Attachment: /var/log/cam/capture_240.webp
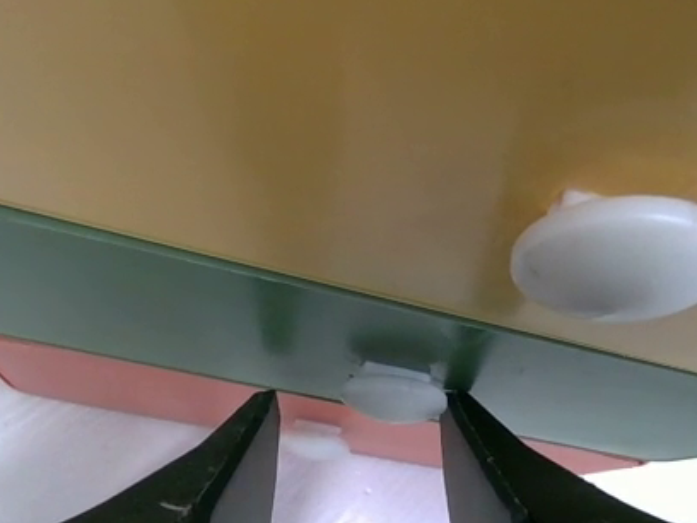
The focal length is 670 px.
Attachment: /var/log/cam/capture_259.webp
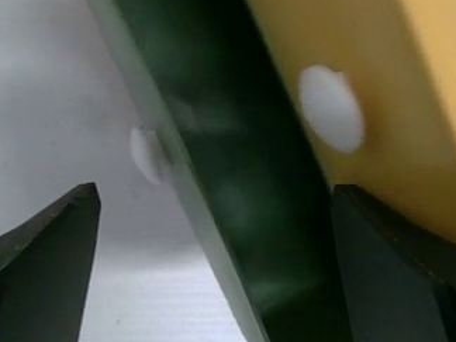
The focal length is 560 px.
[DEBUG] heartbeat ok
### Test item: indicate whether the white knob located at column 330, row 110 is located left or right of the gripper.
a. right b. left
a

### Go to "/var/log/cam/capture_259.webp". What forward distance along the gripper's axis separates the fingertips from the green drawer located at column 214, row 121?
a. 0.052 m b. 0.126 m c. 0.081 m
c

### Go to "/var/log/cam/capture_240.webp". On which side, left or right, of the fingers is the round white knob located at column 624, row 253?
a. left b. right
b

